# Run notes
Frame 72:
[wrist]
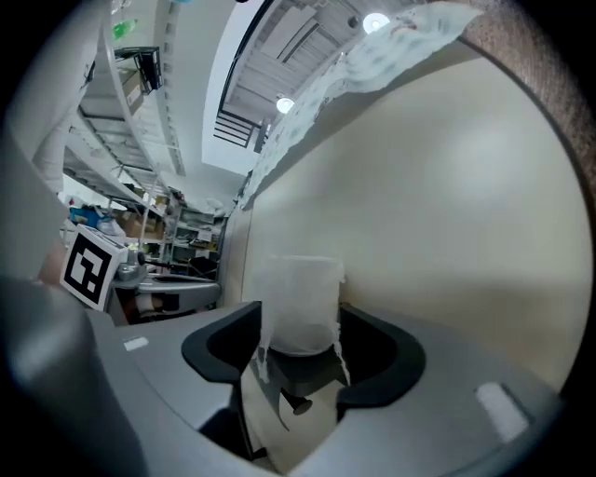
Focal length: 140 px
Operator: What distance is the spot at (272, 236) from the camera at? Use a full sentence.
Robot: The spot at (272, 236) appears at a camera distance of 42.0 cm.
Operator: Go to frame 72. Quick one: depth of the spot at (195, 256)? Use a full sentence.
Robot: Seen from the camera, the spot at (195, 256) lies at a depth of 278.9 cm.
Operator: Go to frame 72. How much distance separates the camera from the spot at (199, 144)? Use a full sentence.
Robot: The picture puts the spot at (199, 144) at a depth of 172.8 cm.
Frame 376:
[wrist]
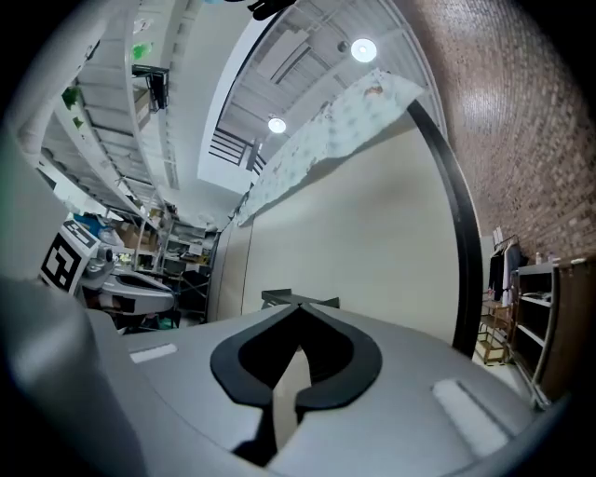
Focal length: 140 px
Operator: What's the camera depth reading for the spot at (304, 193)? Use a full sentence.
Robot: From the viewpoint of this photo, the spot at (304, 193) is 48.2 cm away.
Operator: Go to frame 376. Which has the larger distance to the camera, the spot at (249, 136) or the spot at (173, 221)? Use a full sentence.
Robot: From the camera's viewpoint, the farther of the spot at (249, 136) and the spot at (173, 221) is the spot at (249, 136).
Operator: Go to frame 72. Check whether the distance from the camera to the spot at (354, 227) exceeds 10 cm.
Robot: Yes
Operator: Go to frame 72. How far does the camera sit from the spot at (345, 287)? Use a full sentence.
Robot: In camera coordinates, the spot at (345, 287) has a depth of 17.4 cm.
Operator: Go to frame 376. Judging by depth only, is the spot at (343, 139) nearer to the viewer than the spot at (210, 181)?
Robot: Yes
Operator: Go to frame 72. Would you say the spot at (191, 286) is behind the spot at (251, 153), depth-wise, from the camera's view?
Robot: No
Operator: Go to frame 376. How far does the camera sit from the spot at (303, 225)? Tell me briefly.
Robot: The spot at (303, 225) sits 44.4 cm from the camera.
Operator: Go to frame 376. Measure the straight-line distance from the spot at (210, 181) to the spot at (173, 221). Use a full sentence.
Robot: In the real scene, the spot at (210, 181) and the spot at (173, 221) are separated by 147.2 cm, point to point.
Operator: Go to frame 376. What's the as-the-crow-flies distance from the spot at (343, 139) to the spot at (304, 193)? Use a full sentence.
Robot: Going straight from the spot at (343, 139) to the spot at (304, 193) covers 21.5 cm.
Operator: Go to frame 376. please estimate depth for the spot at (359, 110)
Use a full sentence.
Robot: The spot at (359, 110) has a depth from the camera of 33.3 cm.
